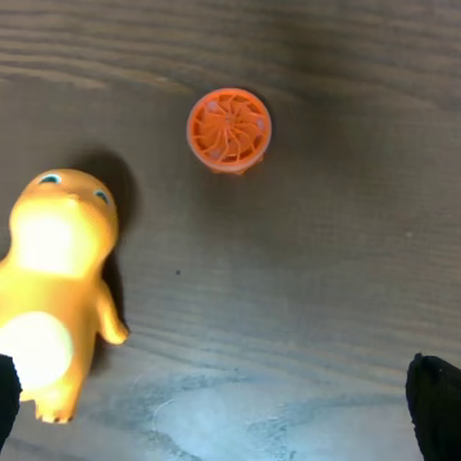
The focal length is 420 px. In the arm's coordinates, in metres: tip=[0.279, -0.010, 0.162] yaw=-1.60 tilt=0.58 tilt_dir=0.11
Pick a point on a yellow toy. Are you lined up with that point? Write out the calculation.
Yellow toy: pixel (51, 281)
Where the gripper would land: (230, 316)
Error right in the image ≈ -0.096 m
Error up in the image ≈ 0.021 m
Image right, in the arm's axes = (cos(yaw), sin(yaw)) = (cos(-1.60), sin(-1.60)) = (-0.029, -1.000)
Image up, in the arm's axes = (-sin(yaw), cos(yaw)) = (1.000, -0.029)
Move = error right × image right + error up × image up = -0.096 × (-0.029, -1.000) + 0.021 × (1.000, -0.029) = (0.024, 0.095) m
Goal = tip + move = (0.279, -0.010) + (0.024, 0.095) = (0.303, 0.085) m
Length of the move = √(0.024² + 0.095²) = 0.098 m
Lined up (within 0.02 m)? 0.098 ≥ 0.02, so no
